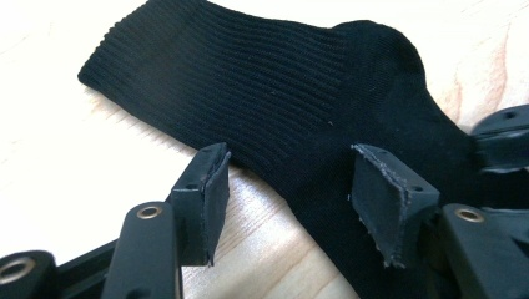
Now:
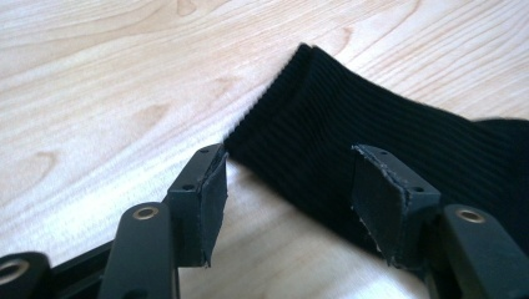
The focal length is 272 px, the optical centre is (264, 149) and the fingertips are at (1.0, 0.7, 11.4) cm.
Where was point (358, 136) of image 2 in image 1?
[208, 136]
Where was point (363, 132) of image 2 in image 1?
[229, 128]
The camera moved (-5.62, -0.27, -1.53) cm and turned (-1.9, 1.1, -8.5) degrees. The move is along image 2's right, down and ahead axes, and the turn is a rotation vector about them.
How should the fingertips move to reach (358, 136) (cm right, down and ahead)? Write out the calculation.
Match in image 1: (208, 136)
Lens distortion: small
With the camera's turn undone = (208, 136) rotated by (1.9, -1.1, 8.5) degrees = (206, 118)
Disparity in x = 206 - 358 = -152 px
Pixels from centre = 206 - 264 = -58 px
Depth = (focal length · move right - pixels from centre · move ahead) / disparity = (272 · (-5.62) - (-58) · (-1.53)) / (-152) = (-1528.64 - 88.74) / (-152) = -1617.38 / (-152) = 10.6 cm
Right of the camera = (x - centre x) · depth / focal length = (358 - 264) · 10.6 / 272 = 3.7 cm
Down from the camera = (y - centre y) · depth / focal length = (136 - 149) · 10.6 / 272 = -0.5 cm
Offset = (right, down, depth) - fingertips = (3.7, -0.5, 10.6) - (1.0, 0.7, 11.4) = (2.7, -1.2, -0.8) cm
Between the fingers? maybe
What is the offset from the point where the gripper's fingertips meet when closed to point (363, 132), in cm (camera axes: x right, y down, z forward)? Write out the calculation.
Match in image 1: (229, 128)
Lens distortion: small
With the camera's turn undone = (229, 128) rotated by (1.9, -1.1, 8.5) degrees = (228, 113)
Disparity in x = 228 - 363 = -135 px
Pixels from centre = 228 - 264 = -36 px
Depth = (focal length · move right - pixels from centre · move ahead) / disparity = (272 · (-5.62) - (-36) · (-1.53)) / (-135) = (-1528.64 - 55.08) / (-135) = -1583.72 / (-135) = 11.7 cm
Right of the camera = (x - centre x) · depth / focal length = (363 - 264) · 11.7 / 272 = 4.3 cm
Down from the camera = (y - centre y) · depth / focal length = (132 - 149) · 11.7 / 272 = -0.7 cm
Offset = (right, down, depth) - fingertips = (4.3, -0.7, 11.7) - (1.0, 0.7, 11.4) = (3.3, -1.4, 0.3) cm
Between the fingers? maybe
